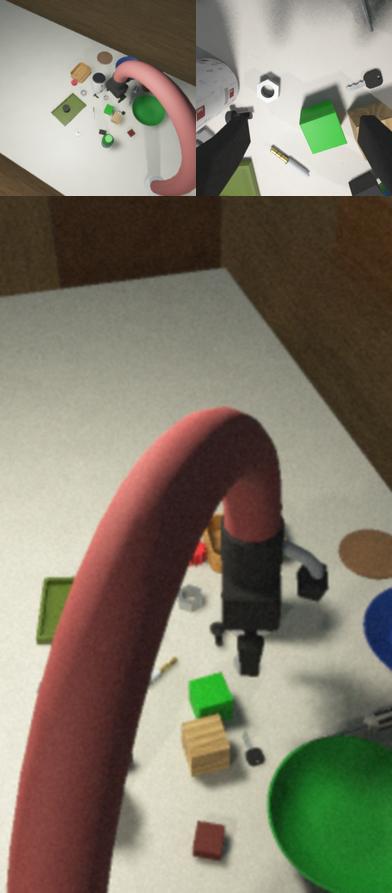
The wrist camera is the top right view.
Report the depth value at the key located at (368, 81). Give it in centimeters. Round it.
Approximately 20 centimeters.
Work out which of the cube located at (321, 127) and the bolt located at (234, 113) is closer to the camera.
I'd say the cube.
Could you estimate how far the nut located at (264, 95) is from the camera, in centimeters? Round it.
The camera is 21 centimeters from the nut located at (264, 95).
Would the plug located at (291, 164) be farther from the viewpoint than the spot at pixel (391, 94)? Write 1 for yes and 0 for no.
1
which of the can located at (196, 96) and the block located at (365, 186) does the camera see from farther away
Looks like the block.
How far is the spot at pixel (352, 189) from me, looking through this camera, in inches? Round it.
Depth: 9 inches.
